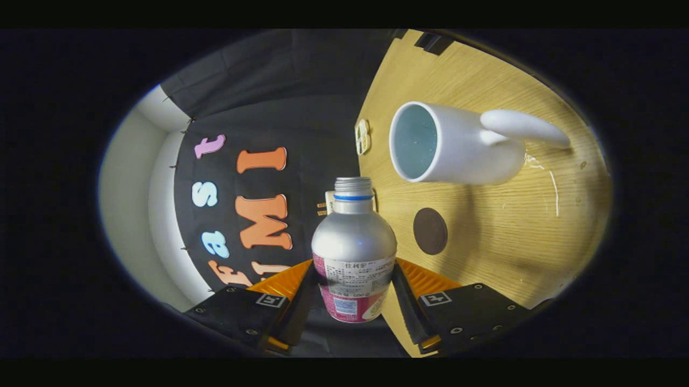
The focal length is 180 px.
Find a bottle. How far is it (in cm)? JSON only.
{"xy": [355, 242], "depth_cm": 10.6}
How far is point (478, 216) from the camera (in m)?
0.16
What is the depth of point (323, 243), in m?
0.11
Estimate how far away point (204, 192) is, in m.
0.85
